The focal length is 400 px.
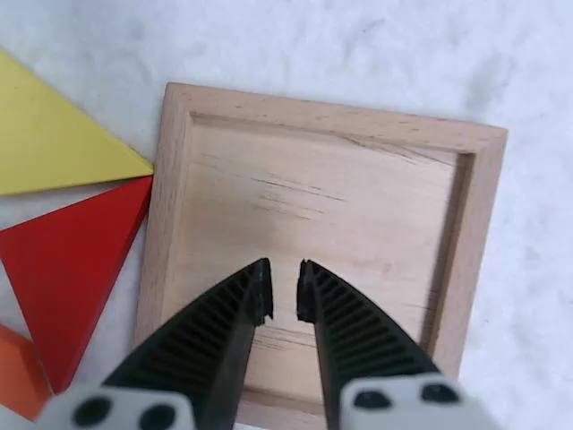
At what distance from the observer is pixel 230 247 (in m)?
0.156

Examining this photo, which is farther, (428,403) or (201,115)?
(201,115)

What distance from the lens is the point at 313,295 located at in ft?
0.377

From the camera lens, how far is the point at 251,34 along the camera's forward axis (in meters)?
0.149

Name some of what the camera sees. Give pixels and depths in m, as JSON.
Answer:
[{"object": "big yellow triangle", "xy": [54, 134], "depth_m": 0.155}, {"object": "square wooden tray", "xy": [175, 179], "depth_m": 0.153}]

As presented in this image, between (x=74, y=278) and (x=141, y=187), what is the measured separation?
0.044 metres

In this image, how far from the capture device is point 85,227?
15.5 centimetres

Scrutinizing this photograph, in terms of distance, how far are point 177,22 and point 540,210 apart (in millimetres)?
150

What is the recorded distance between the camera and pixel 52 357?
16.1 centimetres

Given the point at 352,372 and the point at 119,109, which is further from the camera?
the point at 119,109

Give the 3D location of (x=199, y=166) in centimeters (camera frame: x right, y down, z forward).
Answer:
(-3.6, -1.9, 15.3)

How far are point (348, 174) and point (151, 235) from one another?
79 mm

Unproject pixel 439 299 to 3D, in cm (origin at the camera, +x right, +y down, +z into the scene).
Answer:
(5.5, 3.2, 15.3)

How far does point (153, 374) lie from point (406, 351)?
5.5 cm

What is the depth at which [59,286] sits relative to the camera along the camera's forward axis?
157 mm

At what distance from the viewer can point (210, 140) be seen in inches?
6.00

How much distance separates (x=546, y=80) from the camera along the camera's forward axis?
145mm
